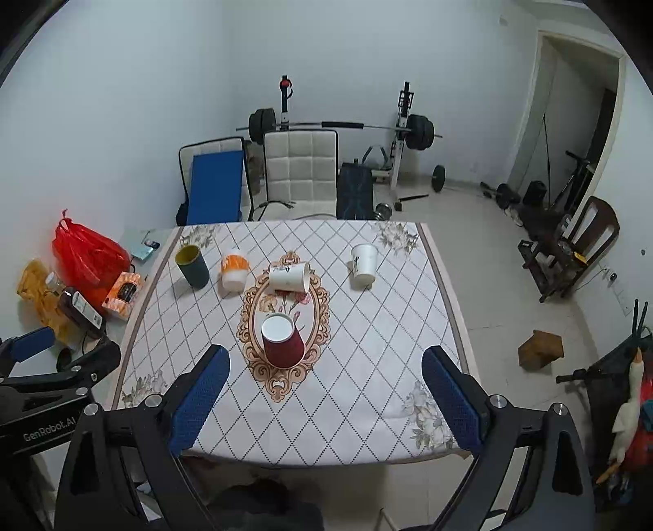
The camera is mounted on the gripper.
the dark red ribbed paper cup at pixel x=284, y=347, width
73 mm wide.

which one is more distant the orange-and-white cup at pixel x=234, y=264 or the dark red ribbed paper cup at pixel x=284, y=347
My answer is the orange-and-white cup.

